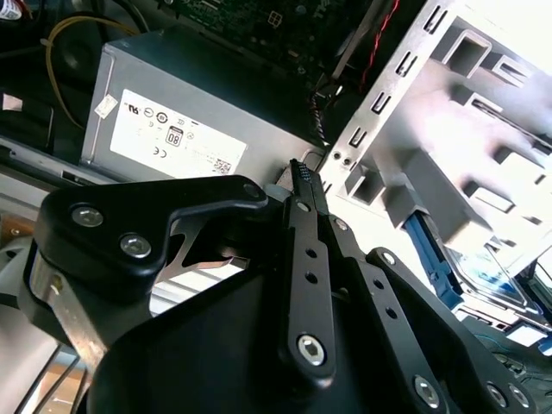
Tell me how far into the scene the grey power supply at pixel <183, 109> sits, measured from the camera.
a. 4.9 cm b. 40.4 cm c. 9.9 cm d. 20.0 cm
d
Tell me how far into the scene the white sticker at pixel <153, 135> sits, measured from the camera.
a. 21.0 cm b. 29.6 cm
a
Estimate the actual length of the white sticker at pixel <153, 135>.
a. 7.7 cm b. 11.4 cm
a
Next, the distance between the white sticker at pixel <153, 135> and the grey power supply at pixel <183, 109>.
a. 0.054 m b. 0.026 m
b
